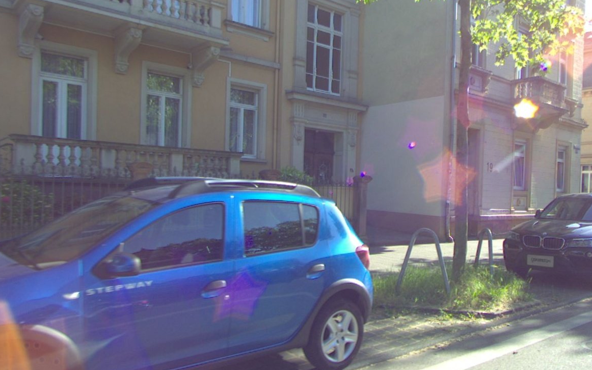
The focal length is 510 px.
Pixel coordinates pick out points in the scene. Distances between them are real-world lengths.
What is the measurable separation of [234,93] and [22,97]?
6135mm

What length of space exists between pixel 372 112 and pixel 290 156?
11.9 ft

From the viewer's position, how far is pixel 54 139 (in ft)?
34.5

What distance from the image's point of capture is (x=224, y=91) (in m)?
15.0

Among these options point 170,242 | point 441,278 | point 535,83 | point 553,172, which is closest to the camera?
point 170,242

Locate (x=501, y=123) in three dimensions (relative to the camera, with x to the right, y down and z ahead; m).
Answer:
(7.10, -2.04, 17.34)

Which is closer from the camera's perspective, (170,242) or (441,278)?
(170,242)

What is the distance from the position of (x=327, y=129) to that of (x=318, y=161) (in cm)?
240

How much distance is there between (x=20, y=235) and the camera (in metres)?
3.88

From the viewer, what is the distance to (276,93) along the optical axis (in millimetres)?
16122

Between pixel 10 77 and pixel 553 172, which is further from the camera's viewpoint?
pixel 553 172

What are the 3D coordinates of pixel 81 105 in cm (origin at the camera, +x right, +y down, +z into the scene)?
(-531, -190, 1273)

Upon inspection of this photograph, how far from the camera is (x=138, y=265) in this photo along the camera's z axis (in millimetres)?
4843

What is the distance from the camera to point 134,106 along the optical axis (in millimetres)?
13321

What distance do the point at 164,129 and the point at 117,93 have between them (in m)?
1.75

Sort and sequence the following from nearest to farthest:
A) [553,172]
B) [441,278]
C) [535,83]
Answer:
[441,278]
[535,83]
[553,172]

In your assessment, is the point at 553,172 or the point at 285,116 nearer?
the point at 285,116

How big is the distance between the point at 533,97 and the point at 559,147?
408cm

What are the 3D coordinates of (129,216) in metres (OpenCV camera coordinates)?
(-1.11, 0.20, 3.39)

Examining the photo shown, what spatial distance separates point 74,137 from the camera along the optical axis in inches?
498

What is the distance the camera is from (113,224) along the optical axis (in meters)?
3.44

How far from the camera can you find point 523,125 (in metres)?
18.3

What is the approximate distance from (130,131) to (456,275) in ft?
30.5
